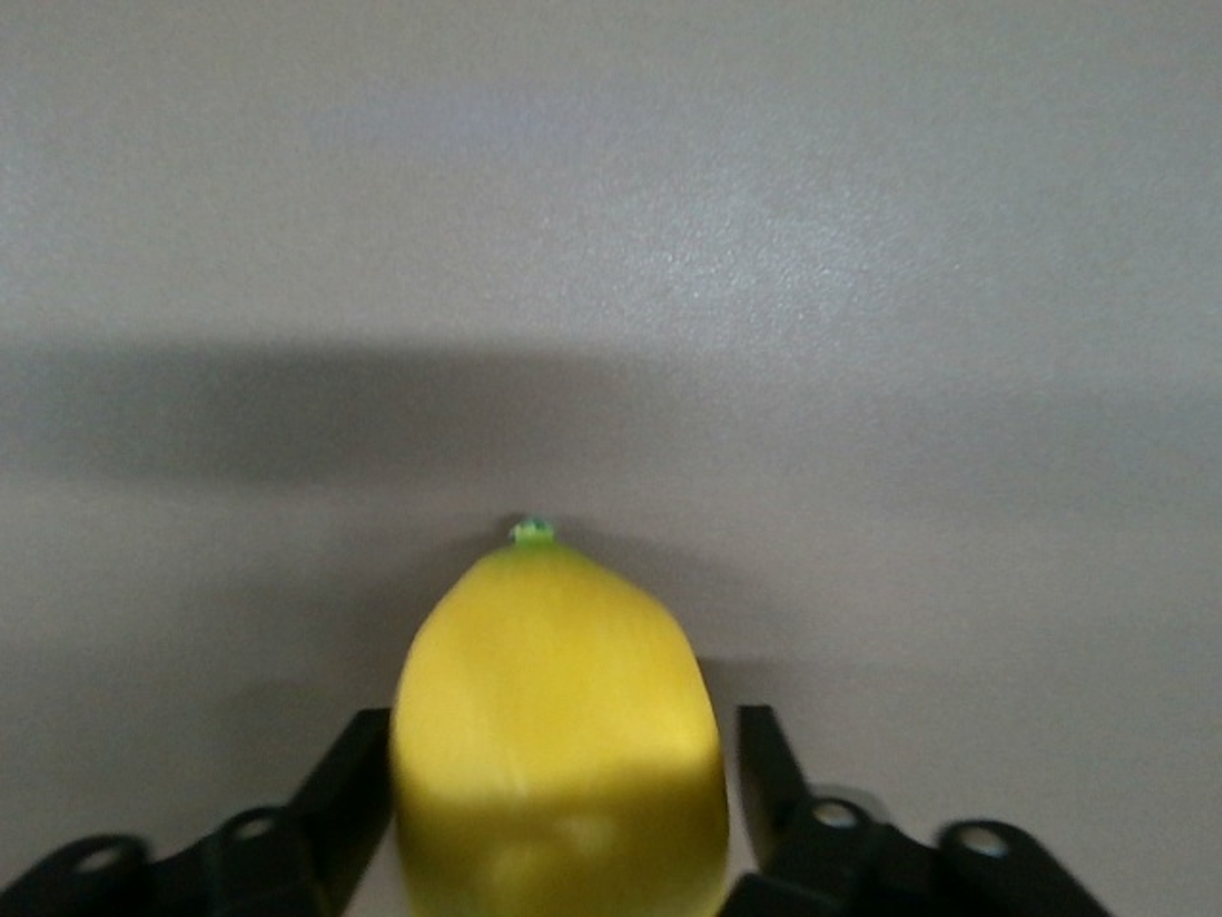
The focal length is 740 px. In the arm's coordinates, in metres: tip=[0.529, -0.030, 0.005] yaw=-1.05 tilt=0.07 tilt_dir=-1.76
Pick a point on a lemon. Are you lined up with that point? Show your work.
Lemon: at (558, 774)
Going straight down, the gripper lands at: (567, 722)
Gap right in the image ~ 0.000 m
Gap up in the image ~ 0.020 m (as if seen from straight overhead; perspective puts the point's pixel below the landing spot)
Image right, in the arm's axes = (cos(yaw), sin(yaw)) = (cos(-1.05), sin(-1.05)) = (0.498, -0.867)
Image up, in the arm's axes = (-sin(yaw), cos(yaw)) = (0.867, 0.498)
Move = gap right * image right + gap up * image up = 0.000 * (0.498, -0.867) + 0.020 * (0.867, 0.498) = (0.017, 0.010) m
Goal = tip + move = (0.529, -0.030) + (0.017, 0.010) = (0.546, -0.020) m
Length of the move = sqrt(0.017**2 + 0.010**2) = 0.01972 m
Lined up (within 0.02 m)? 0.01972 < 0.02, so yes
